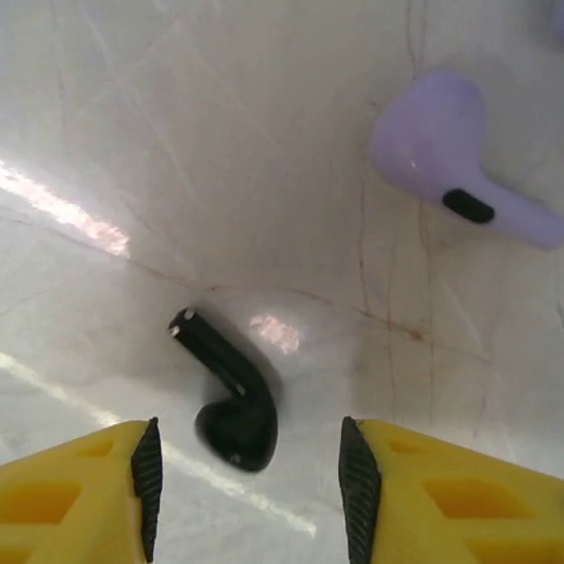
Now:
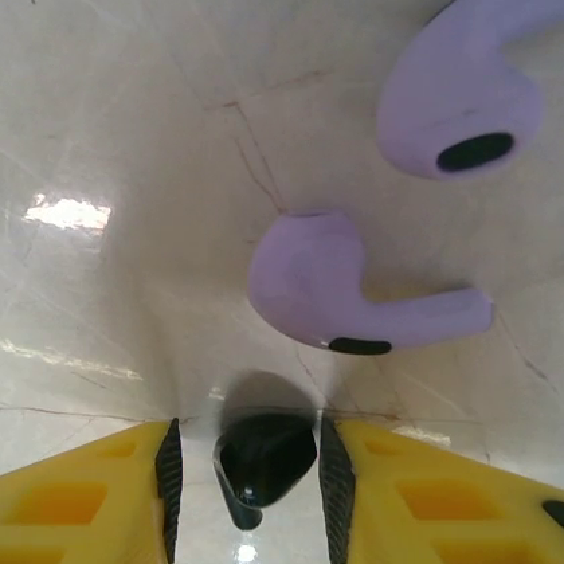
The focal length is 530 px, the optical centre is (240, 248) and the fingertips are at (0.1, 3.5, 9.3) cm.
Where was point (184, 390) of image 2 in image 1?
[230, 252]
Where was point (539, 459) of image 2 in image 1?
[528, 418]
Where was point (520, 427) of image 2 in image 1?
[524, 377]
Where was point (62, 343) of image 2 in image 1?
[129, 161]
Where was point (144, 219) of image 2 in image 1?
[284, 46]
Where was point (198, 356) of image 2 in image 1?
[263, 216]
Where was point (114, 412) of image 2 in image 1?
[143, 259]
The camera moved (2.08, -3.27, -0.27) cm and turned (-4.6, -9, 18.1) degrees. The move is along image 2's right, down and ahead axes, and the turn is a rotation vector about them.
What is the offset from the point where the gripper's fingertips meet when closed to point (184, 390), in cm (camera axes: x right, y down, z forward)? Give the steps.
In image 1: (230, 252)
Lens distortion: small
Corrected for the turn = (230, 252) rotated by (4.6, 9, -18.1) degrees = (307, 200)
Disparity in y = 200 - 390 = -190 px
Pixels from centre = 200 - 248 = -48 px
Depth = (focal length * move down - pixels from centre * move ahead) / disparity = (530 * (-3.27) - (-48) * (-0.27)) / (-190) = (-1733.1 - 12.96) / (-190) = -1746.06 / (-190) = 9.2 cm
Right of the camera = (x - centre x) * depth / focal length = (184 - 240) * 9.2 / 530 = -1.0 cm
Down from the camera = (y - centre y) * depth / focal length = (390 - 248) * 9.2 / 530 = 2.5 cm
Offset = (right, down, depth) - fingertips = (-1.0, 2.5, 9.2) - (0.1, 3.5, 9.3) = (-1.1, -1.0, -0.1) cm
Between the fingers? maybe
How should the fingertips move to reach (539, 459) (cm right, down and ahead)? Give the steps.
In image 1: (528, 418)
Lens distortion: small
Corrected for the turn = (528, 418) rotated by (4.6, 9, -18.1) degrees = (677, 269)
Disparity in y = 269 - 459 = -190 px
Pixels from centre = 269 - 248 = 21 px
Depth = (focal length * move down - pixels from centre * move ahead) / disparity = (530 * (-3.27) - 21 * (-0.27)) / (-190) = (-1733.1 - (-5.67)) / (-190) = -1727.43 / (-190) = 9.1 cm
Right of the camera = (x - centre x) * depth / focal length = (539 - 240) * 9.1 / 530 = 5.1 cm
Down from the camera = (y - centre y) * depth / focal length = (459 - 248) * 9.1 / 530 = 3.6 cm
Offset = (right, down, depth) - fingertips = (5.1, 3.6, 9.1) - (0.1, 3.5, 9.3) = (5.0, 0.1, -0.2) cm
Between the fingers? no
